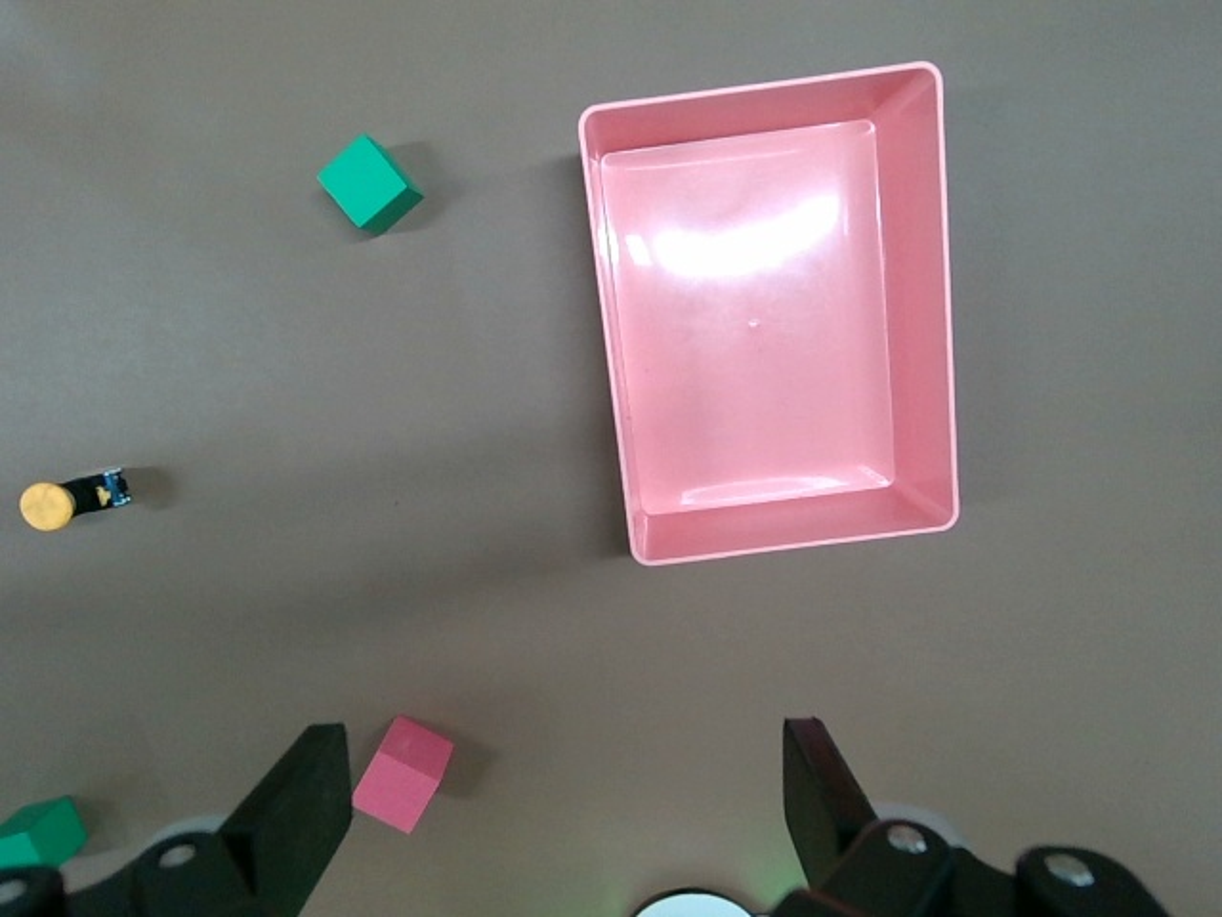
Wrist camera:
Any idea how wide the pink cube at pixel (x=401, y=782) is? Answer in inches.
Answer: Probably around 2.4 inches.
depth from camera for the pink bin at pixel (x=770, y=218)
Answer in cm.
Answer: About 59.2 centimetres.
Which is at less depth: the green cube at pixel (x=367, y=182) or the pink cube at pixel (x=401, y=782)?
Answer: The green cube is in front.
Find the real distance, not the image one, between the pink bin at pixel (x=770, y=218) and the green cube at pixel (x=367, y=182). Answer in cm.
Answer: Roughly 31.1 centimetres.
